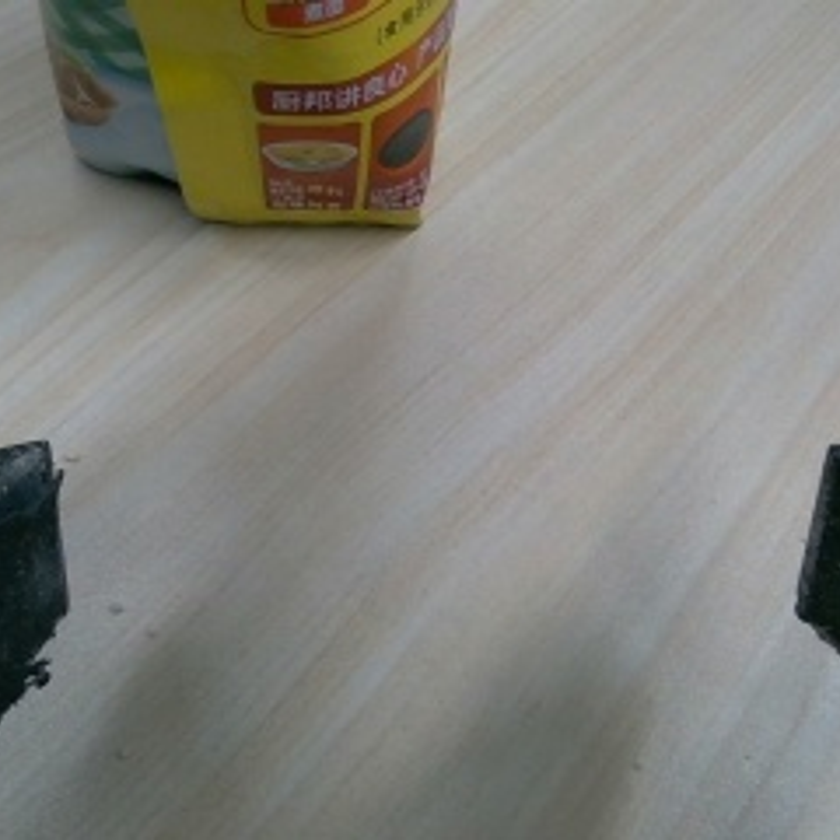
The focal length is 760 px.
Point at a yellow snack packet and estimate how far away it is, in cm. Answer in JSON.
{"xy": [295, 85], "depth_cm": 11.0}
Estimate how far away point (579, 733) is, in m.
0.113
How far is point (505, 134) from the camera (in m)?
0.176
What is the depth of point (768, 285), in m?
0.158
